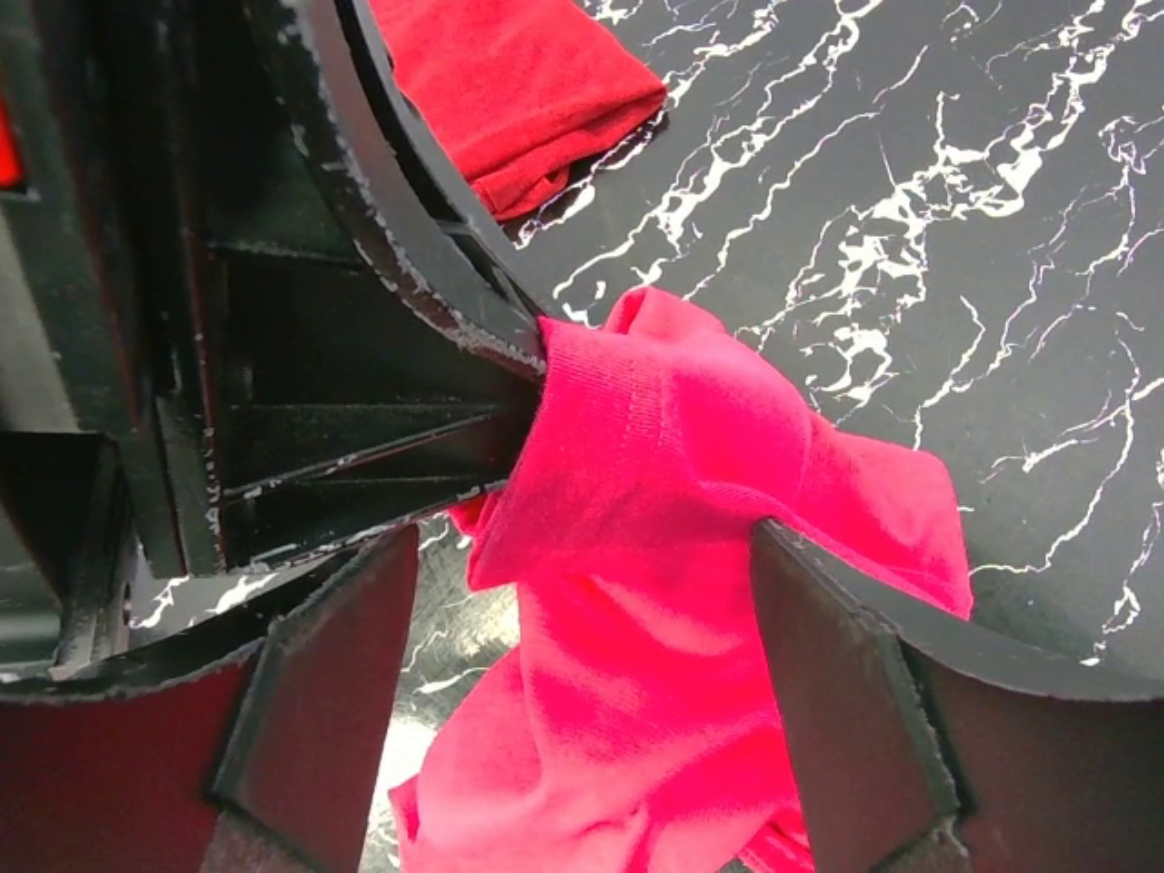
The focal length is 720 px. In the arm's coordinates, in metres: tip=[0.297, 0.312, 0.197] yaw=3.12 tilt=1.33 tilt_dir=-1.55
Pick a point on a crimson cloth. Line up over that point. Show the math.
Crimson cloth: at (522, 86)
Spot straight below the gripper: (580, 537)
Gap right in the image ≈ -0.059 m
Gap up in the image ≈ 0.327 m
Image right, in the arm's axes = (cos(yaw), sin(yaw)) = (cos(3.12), sin(3.12)) = (-1.000, 0.022)
Image up, in the arm's axes = (-sin(yaw), cos(yaw)) = (-0.022, -1.000)
Move = gap right × image right + gap up × image up = -0.059 × (-1.000, 0.022) + 0.327 × (-0.022, -1.000) = (0.052, -0.328) m
New position = tip + move = (0.297, 0.312) + (0.052, -0.328) = (0.349, -0.016) m
Distance to move = √(0.052² + (-0.328)²) = 0.332 m
Lined up before moving (within 0.02 m)? 0.332 ≥ 0.02, so no
